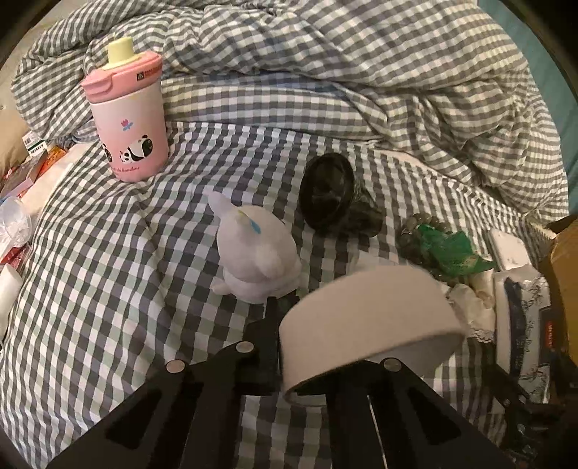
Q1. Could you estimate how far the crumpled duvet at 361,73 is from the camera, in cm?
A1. 18.5 centimeters

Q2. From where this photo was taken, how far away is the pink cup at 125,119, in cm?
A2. 14.5 centimeters

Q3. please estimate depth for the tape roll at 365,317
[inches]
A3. 2.7 inches

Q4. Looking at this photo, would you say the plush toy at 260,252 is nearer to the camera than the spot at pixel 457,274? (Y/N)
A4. Y

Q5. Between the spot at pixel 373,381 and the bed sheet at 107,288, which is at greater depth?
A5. the bed sheet at 107,288

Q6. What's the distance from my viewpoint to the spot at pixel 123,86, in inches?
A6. 4.5 inches

